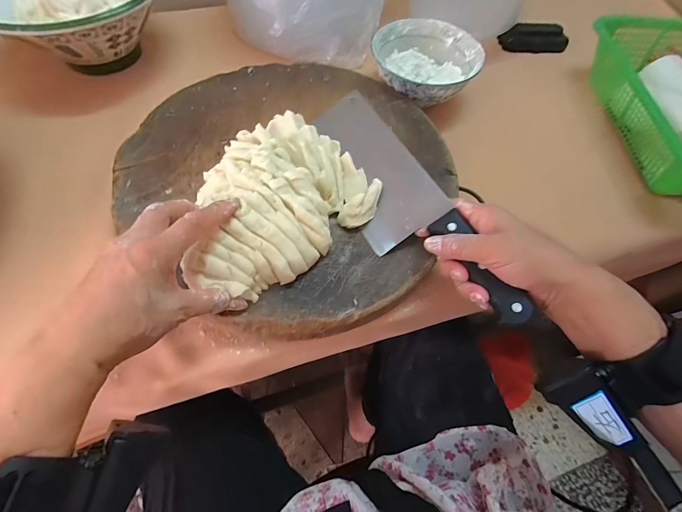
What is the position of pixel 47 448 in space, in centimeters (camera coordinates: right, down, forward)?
(-15.8, 10.3, 17.7)

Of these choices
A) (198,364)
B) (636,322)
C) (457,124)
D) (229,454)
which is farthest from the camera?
(457,124)

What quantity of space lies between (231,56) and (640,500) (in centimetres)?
139.0

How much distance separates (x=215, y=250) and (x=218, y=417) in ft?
0.923

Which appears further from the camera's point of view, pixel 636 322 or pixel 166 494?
pixel 166 494

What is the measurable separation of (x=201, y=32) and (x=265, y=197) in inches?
16.16

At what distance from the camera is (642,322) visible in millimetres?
232

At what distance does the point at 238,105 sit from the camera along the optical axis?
0.397 m

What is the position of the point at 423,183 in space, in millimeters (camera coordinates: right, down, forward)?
(78, -68, 309)

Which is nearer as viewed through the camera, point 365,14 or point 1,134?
point 1,134

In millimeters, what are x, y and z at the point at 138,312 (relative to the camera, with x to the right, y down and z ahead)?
(-130, 36, 211)

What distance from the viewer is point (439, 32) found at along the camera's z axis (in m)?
0.470

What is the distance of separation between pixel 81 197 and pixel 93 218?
1.21 inches

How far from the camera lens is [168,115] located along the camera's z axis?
38.4cm

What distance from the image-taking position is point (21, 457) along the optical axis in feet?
0.553

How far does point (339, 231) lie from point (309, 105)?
0.184 metres

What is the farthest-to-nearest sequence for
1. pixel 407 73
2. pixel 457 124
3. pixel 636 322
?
pixel 457 124, pixel 407 73, pixel 636 322

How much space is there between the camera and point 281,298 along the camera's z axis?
11.35 inches

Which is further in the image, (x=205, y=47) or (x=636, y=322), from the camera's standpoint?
(x=205, y=47)

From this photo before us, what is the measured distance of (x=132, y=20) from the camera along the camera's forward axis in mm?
398

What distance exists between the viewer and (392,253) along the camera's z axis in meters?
0.315

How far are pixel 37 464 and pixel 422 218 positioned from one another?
30.3 centimetres

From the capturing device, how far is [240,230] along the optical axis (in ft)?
0.884
